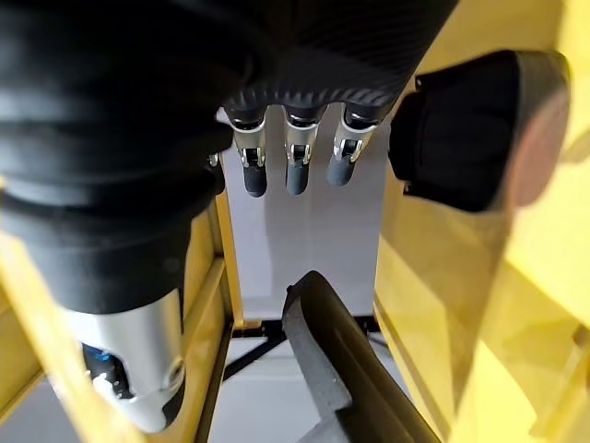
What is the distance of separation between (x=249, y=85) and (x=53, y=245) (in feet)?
0.168

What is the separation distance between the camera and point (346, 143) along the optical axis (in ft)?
0.528

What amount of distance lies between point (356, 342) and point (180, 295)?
0.067m

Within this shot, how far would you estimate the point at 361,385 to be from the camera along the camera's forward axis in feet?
0.315

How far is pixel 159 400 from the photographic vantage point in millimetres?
80

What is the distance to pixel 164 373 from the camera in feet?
0.256

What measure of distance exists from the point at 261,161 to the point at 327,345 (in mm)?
123

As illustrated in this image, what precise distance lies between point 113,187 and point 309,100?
0.206ft

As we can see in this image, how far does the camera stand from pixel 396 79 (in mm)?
85

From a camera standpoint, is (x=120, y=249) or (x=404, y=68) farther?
(x=404, y=68)

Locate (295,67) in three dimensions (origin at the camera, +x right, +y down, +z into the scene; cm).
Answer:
(0.4, -4.3, 7.5)

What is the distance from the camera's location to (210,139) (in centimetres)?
6.1

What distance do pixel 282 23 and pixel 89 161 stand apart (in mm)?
44

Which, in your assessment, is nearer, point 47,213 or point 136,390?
point 47,213

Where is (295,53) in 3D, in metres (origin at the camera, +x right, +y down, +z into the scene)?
(0.003, -0.043, 0.069)

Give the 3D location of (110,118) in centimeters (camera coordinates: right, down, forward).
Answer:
(-2.7, -1.8, 4.6)

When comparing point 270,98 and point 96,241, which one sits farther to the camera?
point 270,98

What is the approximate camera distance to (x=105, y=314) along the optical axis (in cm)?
6.5

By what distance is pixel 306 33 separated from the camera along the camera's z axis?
6.4 cm

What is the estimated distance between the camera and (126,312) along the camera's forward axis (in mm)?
66

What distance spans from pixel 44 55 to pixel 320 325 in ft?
0.339
